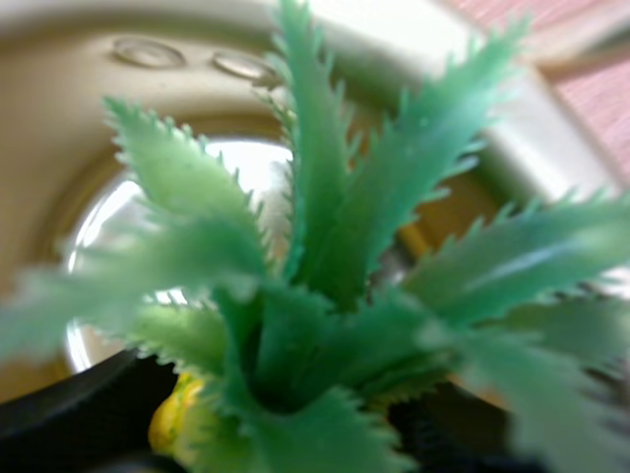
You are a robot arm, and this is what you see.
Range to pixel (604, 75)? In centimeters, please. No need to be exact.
11

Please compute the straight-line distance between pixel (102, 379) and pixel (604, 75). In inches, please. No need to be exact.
6

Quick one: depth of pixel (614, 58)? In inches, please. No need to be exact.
4

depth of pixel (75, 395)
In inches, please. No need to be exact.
3

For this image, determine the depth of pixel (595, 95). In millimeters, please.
109

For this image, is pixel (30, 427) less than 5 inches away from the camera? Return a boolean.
true

